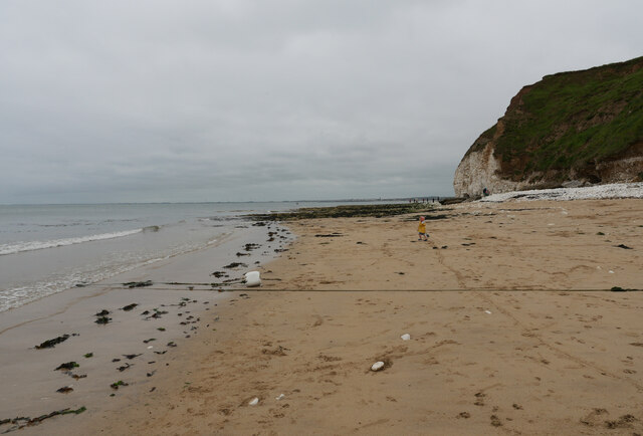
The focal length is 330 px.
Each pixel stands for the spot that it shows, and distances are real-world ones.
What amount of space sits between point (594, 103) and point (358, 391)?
66.3 meters

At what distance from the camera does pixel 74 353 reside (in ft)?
17.7

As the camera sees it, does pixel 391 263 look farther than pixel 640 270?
Yes

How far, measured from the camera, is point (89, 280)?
433 inches

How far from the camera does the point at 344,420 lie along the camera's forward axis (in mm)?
3246

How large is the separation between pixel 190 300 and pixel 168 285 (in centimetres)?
209

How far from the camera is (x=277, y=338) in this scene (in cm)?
565

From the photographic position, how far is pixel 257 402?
3678 millimetres

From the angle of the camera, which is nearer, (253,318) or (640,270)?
(253,318)

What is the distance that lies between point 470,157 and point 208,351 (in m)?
79.1

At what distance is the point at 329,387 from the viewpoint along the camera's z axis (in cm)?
387

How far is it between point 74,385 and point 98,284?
717cm

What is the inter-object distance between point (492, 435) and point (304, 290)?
613 centimetres

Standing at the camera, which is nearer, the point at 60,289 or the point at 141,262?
the point at 60,289

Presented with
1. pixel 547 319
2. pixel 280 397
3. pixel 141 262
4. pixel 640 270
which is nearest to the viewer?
pixel 280 397

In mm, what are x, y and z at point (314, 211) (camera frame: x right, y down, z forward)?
(-1314, -1314, 65500)

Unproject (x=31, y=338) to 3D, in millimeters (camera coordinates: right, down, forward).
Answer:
(-5482, 2271, 6156)

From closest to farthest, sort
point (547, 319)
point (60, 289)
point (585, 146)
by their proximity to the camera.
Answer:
point (547, 319) < point (60, 289) < point (585, 146)

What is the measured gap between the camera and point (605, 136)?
40.9 meters

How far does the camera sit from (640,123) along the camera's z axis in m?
35.5

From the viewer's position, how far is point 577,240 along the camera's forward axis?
506 inches

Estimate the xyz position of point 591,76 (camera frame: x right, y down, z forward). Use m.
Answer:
(54.70, -28.62, 66.00)

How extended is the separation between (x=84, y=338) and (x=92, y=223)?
49.5 metres
